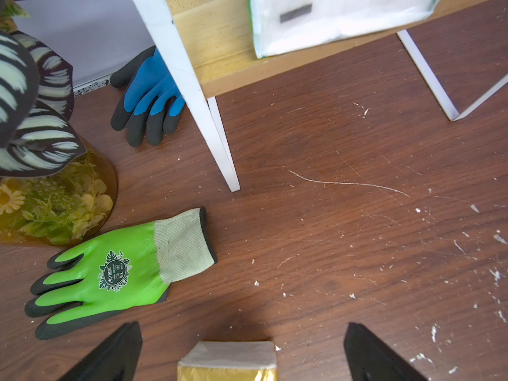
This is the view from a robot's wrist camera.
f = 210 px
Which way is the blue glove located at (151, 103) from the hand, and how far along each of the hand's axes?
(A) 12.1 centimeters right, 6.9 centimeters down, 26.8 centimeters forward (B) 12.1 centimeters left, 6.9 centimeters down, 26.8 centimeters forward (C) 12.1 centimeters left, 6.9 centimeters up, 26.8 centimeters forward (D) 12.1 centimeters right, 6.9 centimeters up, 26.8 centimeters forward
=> (C)
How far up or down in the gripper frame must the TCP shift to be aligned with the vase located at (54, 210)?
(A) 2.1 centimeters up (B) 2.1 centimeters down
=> (B)
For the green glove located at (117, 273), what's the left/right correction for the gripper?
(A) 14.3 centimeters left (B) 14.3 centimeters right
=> (A)
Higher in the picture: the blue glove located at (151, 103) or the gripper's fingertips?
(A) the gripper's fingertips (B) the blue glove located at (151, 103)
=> (B)
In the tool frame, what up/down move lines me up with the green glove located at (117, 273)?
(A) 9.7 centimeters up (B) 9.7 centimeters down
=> (B)
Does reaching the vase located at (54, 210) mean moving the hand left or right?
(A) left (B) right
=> (A)
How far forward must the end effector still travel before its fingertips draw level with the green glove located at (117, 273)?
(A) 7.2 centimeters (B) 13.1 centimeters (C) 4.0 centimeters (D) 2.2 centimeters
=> (B)
